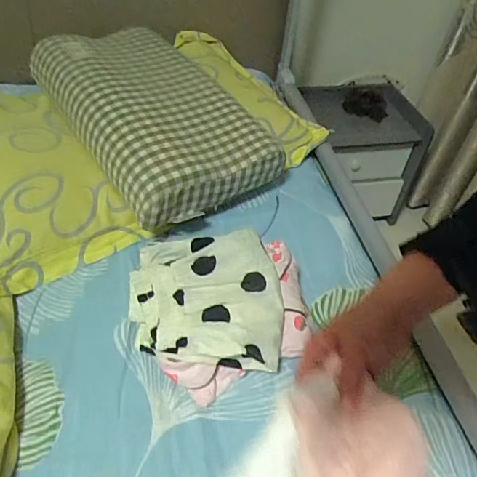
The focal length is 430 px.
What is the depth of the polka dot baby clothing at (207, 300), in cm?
59.8
